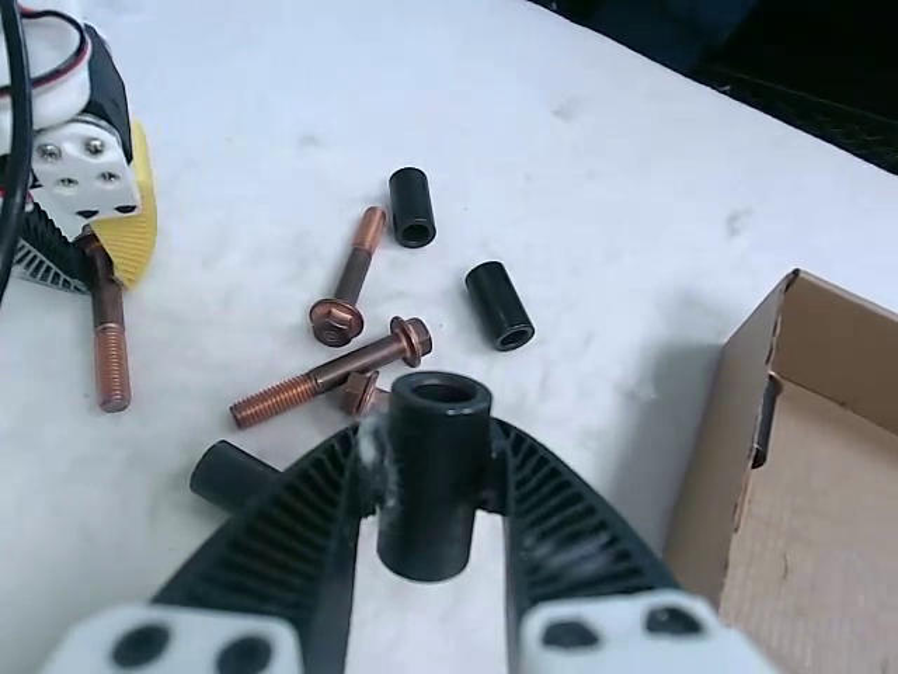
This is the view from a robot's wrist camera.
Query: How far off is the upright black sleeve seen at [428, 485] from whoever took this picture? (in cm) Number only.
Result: 12.1
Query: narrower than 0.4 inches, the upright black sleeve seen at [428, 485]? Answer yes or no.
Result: no
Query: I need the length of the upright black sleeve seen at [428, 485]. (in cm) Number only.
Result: 4.1
